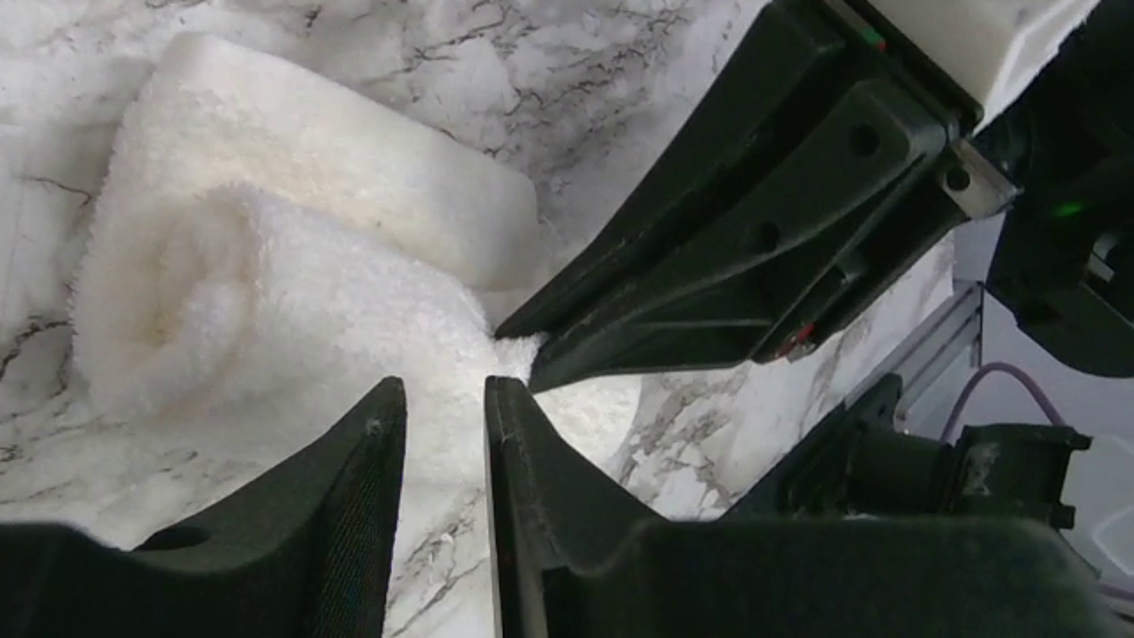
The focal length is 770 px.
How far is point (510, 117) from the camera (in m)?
0.28
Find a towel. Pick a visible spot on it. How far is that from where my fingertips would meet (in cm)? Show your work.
Where the fingertips would meet: at (444, 392), depth: about 14.9 cm
Towel: at (311, 233), depth: about 17.5 cm
Forward = object depth - fingertip depth = 17.5 - 14.9 = 2.6 cm
Right of the fingertips: about -3.2 cm
Down from the fingertips: about -3.3 cm
Distance = sqrt(forward^2 + right^2 + down^2) = sqrt(2.6^2 + (-3.2)^2 + (-3.3)^2) = 5.3 cm
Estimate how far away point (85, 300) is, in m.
0.18
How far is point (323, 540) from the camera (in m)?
0.07
